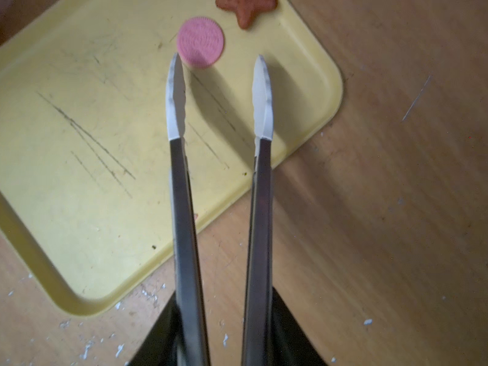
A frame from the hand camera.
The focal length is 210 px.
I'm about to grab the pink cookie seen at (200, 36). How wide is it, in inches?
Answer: 1.7 inches.
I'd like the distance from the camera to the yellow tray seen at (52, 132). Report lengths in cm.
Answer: 18.3 centimeters.
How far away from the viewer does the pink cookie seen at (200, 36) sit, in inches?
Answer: 7.3 inches.
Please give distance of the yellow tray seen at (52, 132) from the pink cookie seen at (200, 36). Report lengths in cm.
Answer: 15.7 centimeters.
